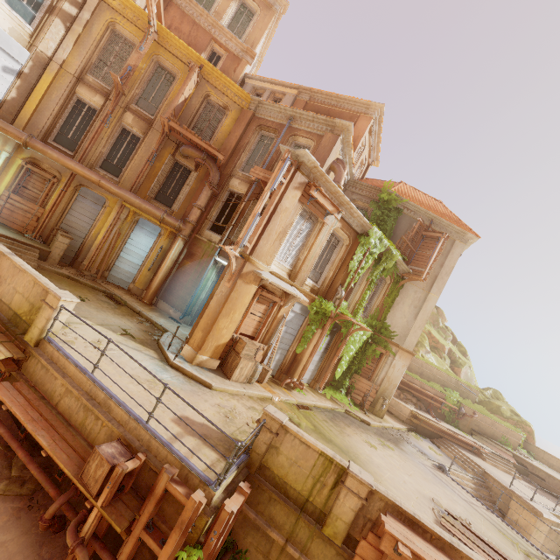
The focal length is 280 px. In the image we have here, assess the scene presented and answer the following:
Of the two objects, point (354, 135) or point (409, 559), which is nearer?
point (409, 559)

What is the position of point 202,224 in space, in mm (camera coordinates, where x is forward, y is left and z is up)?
(15766, 4360, 3128)

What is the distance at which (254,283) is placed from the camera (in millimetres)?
11039

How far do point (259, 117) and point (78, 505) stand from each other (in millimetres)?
17663

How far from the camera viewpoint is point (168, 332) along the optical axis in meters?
12.3

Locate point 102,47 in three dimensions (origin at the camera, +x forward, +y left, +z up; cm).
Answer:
(1400, 886, 1162)

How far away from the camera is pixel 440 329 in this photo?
35594 mm

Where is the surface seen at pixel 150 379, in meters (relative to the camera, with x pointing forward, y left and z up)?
(8.19, 3.77, -2.90)

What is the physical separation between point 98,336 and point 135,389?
9.65 ft

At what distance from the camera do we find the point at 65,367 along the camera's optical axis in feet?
23.0

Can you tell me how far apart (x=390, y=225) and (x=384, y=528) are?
15.8 m

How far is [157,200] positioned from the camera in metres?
15.9

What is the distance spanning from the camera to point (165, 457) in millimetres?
5816

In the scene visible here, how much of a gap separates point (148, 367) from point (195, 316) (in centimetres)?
637

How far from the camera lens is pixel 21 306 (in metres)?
7.89

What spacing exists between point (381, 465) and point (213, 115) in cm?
1888

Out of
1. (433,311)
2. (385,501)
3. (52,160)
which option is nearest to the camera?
(385,501)

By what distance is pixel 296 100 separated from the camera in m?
19.2

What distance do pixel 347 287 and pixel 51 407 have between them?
11995mm

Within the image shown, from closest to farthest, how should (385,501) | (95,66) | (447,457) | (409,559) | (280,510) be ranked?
(409,559)
(385,501)
(280,510)
(95,66)
(447,457)

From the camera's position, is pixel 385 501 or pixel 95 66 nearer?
pixel 385 501

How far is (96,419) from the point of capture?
635cm

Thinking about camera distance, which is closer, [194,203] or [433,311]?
[194,203]
